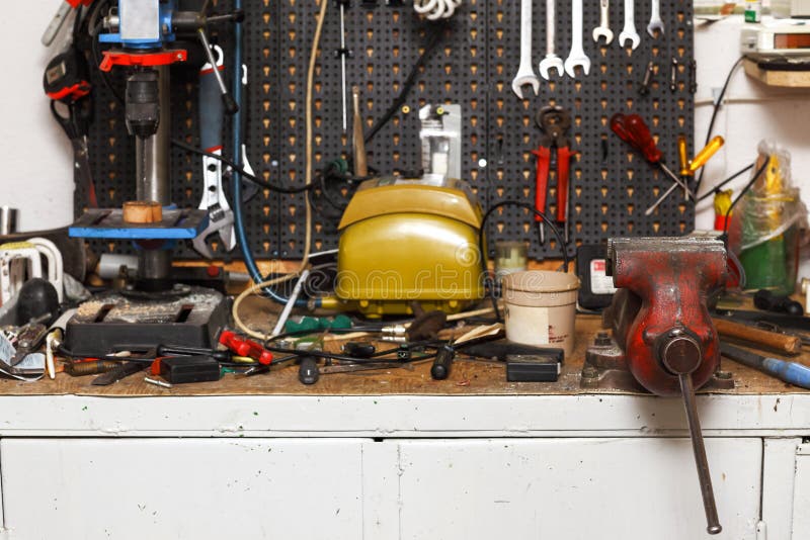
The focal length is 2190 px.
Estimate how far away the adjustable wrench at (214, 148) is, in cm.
297.4
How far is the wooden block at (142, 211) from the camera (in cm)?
270.0
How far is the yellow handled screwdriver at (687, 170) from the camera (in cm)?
292.2
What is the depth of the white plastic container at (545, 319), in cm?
267.3
